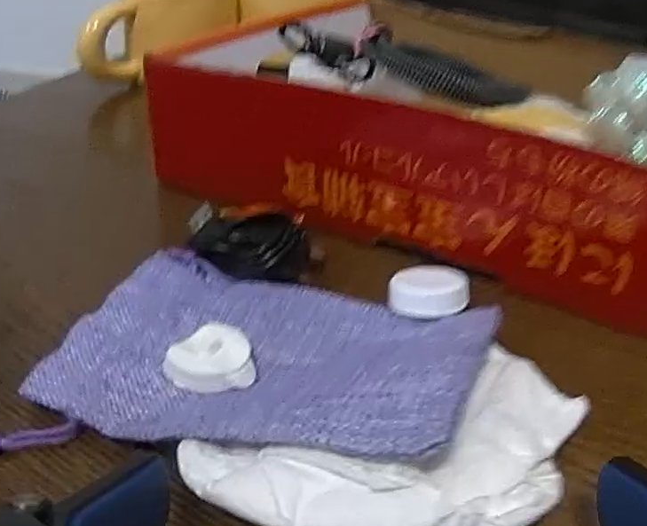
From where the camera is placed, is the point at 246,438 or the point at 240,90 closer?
the point at 246,438

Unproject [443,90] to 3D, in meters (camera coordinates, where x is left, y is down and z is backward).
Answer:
(-0.054, -0.080, -0.296)

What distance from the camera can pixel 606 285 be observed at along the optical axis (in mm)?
234

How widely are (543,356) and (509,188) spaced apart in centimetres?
6.3

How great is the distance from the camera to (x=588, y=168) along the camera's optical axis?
0.216 metres

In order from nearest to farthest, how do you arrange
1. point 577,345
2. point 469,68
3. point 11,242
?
point 577,345, point 11,242, point 469,68

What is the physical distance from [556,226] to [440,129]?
0.186ft

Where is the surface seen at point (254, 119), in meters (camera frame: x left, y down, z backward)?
(0.031, -0.064, -0.289)

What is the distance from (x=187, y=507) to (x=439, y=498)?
0.232ft

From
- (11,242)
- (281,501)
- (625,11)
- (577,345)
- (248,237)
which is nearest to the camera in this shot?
(281,501)

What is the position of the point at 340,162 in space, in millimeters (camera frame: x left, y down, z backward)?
(-7, -42, -274)

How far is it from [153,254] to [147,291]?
44 millimetres

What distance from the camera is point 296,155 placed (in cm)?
28.5

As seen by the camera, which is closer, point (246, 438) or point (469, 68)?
point (246, 438)

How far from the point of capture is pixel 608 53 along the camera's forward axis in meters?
0.393

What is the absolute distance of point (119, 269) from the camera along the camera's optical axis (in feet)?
0.909

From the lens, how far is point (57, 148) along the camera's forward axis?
406 mm

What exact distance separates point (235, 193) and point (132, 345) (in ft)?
0.391

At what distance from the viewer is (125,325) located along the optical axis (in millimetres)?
228

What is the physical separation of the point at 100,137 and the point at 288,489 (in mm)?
332

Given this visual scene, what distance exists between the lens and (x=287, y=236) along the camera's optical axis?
262 millimetres

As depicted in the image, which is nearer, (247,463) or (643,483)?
(643,483)

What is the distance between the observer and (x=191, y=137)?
31.6cm
